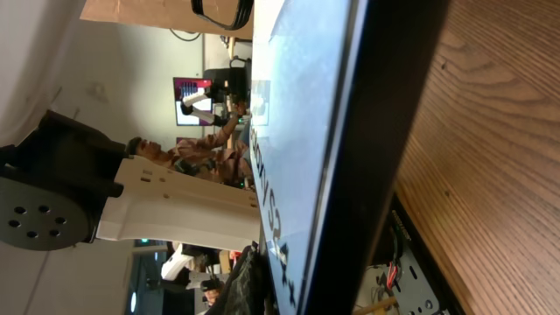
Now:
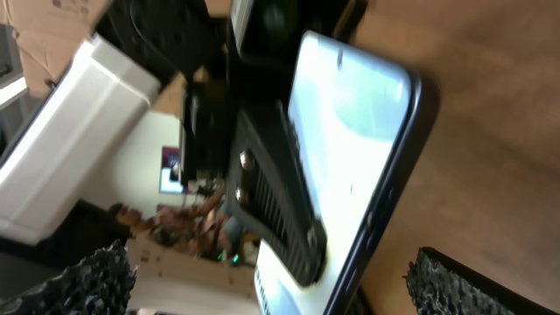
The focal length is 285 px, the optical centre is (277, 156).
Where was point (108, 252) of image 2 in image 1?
on the gripper
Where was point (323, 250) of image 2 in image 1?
moved
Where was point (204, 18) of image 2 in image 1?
moved
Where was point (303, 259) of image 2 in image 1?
moved
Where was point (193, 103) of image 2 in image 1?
moved
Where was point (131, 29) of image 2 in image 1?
moved
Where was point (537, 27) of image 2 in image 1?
out of view
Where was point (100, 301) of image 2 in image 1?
on the gripper
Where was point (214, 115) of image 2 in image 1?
moved
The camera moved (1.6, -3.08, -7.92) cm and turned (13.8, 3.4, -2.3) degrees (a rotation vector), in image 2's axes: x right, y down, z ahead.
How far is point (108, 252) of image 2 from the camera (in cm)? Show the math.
Match in image 1: it moves with the camera, so can't triangulate
Depth by eye ~ 8.2 cm
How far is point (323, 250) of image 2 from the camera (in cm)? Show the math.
Match in image 1: it moved, so can't triangulate
Depth by eye ~ 9.0 cm
